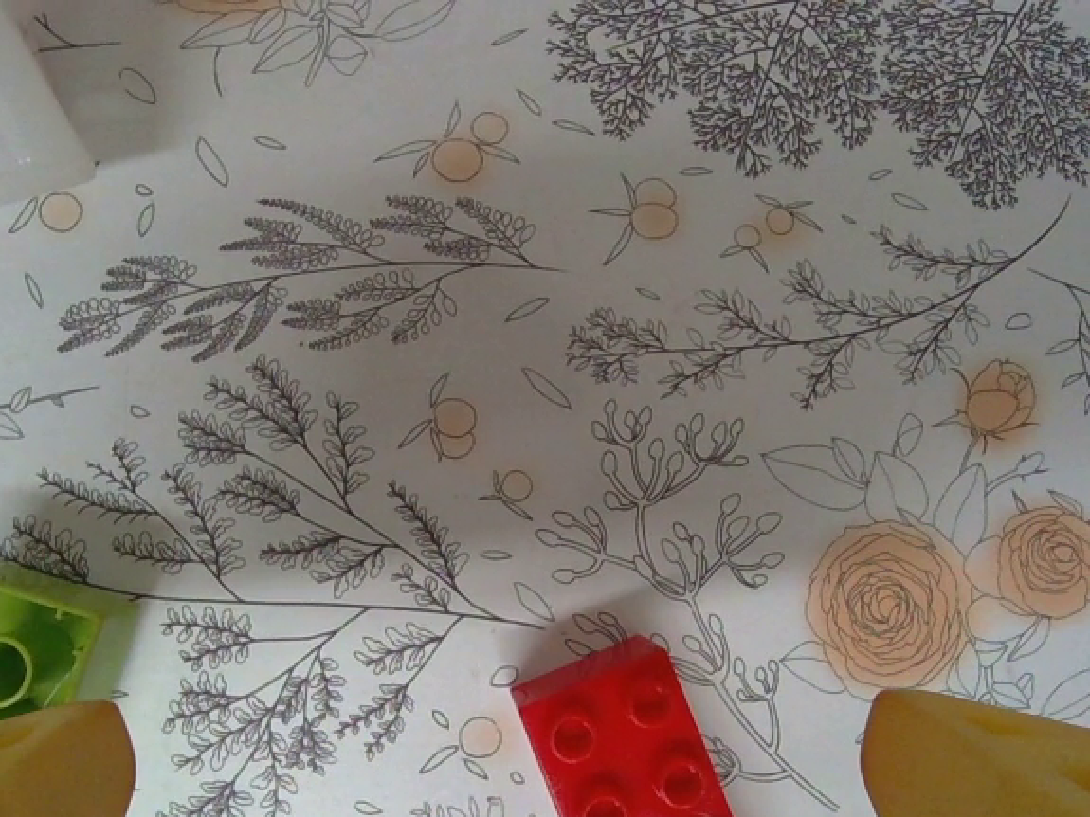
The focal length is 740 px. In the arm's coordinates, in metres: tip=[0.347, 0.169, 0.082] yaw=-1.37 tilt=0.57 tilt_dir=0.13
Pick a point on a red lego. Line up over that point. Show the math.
Red lego: at (622, 757)
Going straight down, the gripper lands at: (483, 661)
Gap right in the image ≈ 0.025 m
Gap up in the image ≈ -0.015 m
Image right, in the arm's axes = (cos(yaw), sin(yaw)) = (cos(-1.37), sin(-1.37)) = (0.199, -0.980)
Image up, in the arm's axes = (-sin(yaw), cos(yaw)) = (0.980, 0.199)
Move = gap right * image right + gap up * image up = 0.025 * (0.199, -0.980) + (-0.015) * (0.980, 0.199) = (-0.010, -0.027) m
New position = tip + move = (0.347, 0.169) + (-0.010, -0.027) = (0.337, 0.142) m
Length of the move = sqrt((-0.010)^2 + (-0.027)^2) = 0.029 m
Already lined up (within 0.02 m)? 0.029 >= 0.02, so no
